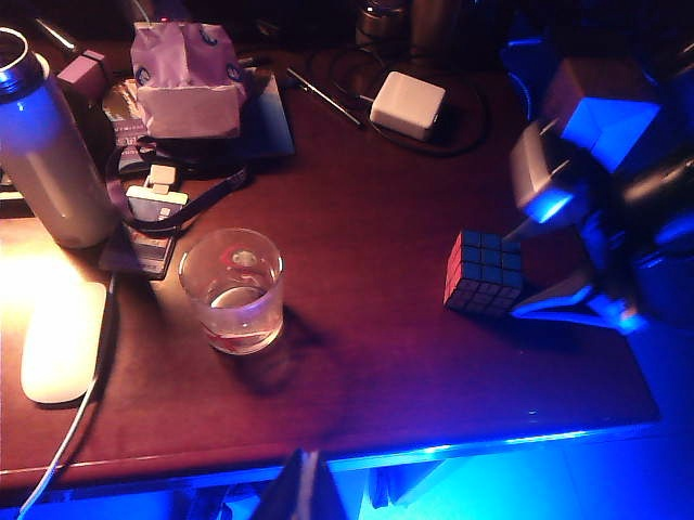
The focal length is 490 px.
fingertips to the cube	376 millimetres
